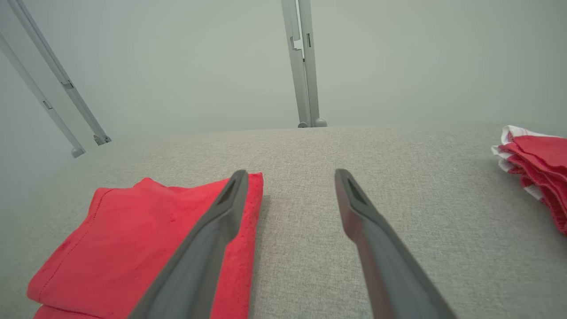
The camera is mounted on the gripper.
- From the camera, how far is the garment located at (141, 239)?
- approximately 0.212 m
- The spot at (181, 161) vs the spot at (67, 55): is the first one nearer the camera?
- yes
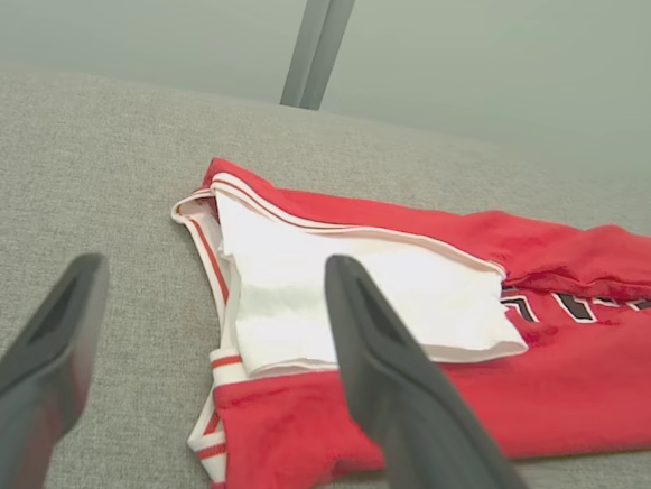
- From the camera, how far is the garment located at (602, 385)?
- approximately 0.298 m
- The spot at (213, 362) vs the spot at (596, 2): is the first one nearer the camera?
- yes
